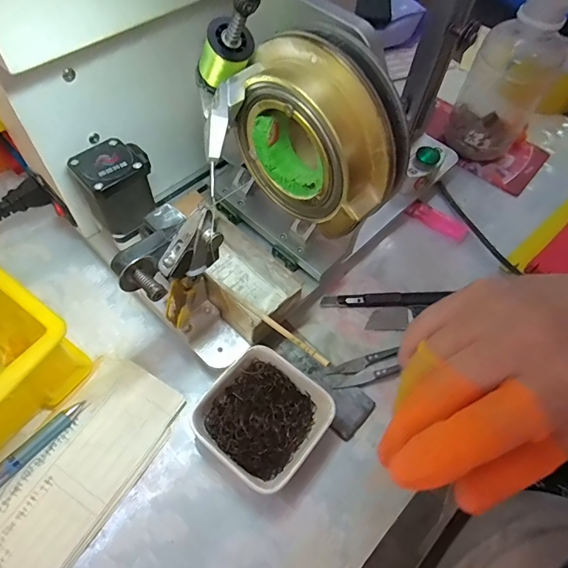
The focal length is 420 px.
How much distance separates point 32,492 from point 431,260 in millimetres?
368

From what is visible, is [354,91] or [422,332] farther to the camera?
[354,91]

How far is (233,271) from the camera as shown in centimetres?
35.8

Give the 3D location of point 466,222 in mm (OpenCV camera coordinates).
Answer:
(183, -62, 422)

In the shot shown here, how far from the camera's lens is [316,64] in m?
0.224

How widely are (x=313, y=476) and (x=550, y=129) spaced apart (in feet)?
1.575

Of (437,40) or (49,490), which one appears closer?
(49,490)

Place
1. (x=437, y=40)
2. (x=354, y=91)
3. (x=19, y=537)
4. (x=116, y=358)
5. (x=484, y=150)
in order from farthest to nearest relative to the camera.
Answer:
1. (x=484, y=150)
2. (x=437, y=40)
3. (x=116, y=358)
4. (x=19, y=537)
5. (x=354, y=91)

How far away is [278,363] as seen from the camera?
315mm

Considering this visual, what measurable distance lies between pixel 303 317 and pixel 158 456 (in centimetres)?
15.6

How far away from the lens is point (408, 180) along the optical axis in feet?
1.335

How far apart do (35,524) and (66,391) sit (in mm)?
85

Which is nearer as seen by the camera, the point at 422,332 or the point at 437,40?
the point at 422,332

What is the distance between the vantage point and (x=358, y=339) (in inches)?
14.14

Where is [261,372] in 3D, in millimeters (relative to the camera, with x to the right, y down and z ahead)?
(-17, 66, 314)

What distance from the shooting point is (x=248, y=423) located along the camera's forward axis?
0.292 metres

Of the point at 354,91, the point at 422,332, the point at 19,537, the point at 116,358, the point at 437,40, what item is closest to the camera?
the point at 422,332

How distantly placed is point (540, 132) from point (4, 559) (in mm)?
638

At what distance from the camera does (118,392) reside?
0.313m

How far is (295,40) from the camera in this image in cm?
22.6

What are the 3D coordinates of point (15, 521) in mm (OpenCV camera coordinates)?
(-171, 152, 271)

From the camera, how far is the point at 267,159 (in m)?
0.279

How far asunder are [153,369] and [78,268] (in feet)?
0.409
